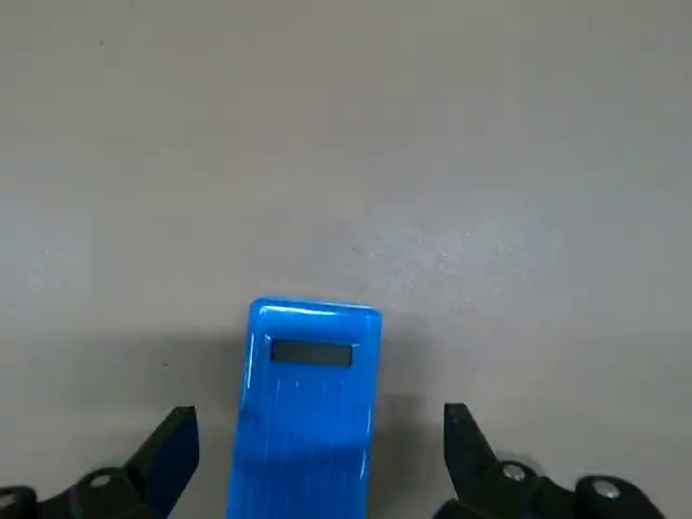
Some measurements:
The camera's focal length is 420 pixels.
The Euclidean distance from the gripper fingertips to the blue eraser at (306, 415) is 0.8cm.
